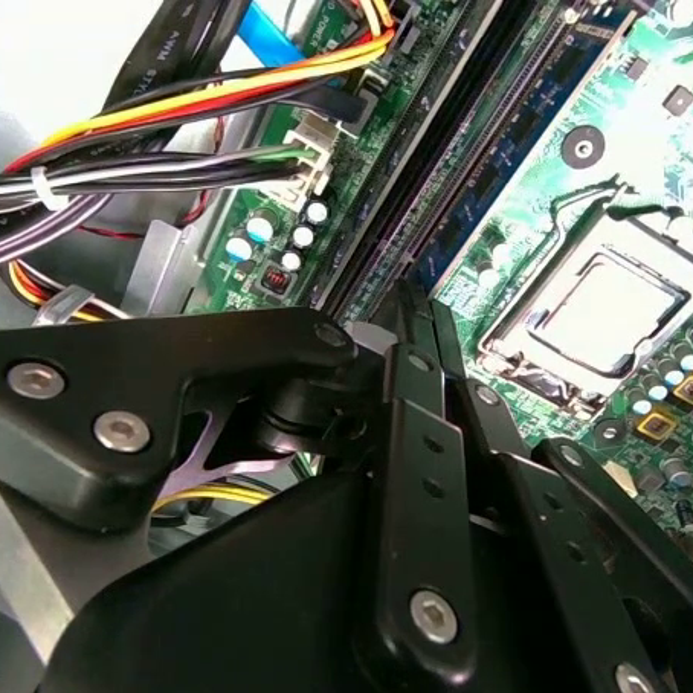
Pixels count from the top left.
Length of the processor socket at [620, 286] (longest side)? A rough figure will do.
It measures roughly 72 mm.
